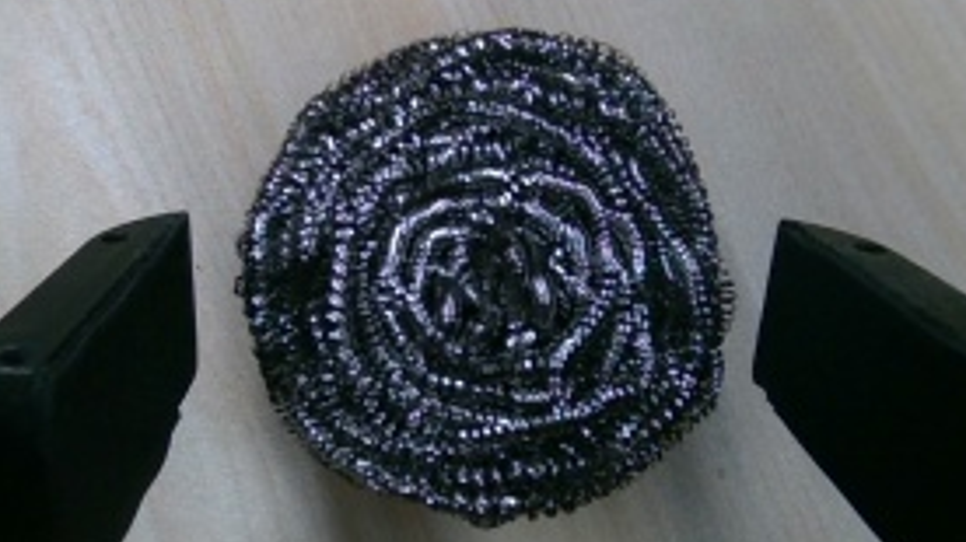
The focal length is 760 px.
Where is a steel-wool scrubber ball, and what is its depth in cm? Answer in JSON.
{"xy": [488, 291], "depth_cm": 8.1}
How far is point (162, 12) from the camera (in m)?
0.128
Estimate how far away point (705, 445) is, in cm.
11.7
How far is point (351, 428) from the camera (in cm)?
8.3
